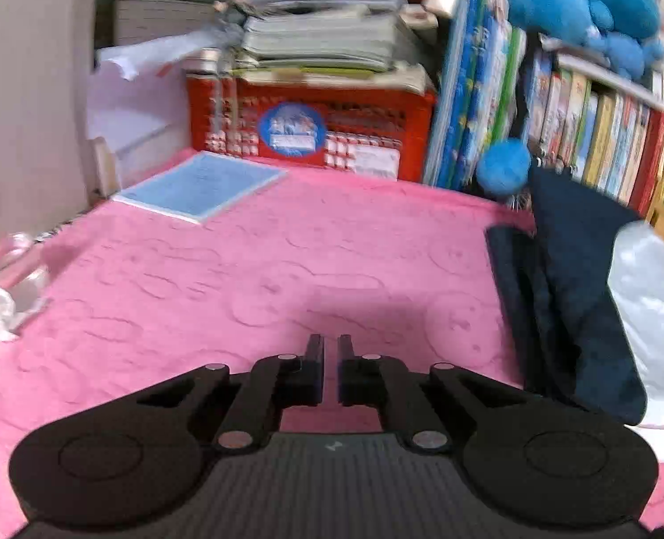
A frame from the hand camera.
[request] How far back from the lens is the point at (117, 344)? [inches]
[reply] 6.7 in from the camera.
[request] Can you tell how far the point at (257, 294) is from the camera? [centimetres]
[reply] 22.2 cm from the camera.
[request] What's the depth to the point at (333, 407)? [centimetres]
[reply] 15.4 cm.
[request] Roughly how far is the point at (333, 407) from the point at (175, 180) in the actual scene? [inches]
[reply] Straight line: 14.2 in.
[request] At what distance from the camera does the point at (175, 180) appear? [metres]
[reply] Around 0.387 m.
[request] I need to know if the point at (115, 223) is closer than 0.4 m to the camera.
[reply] yep
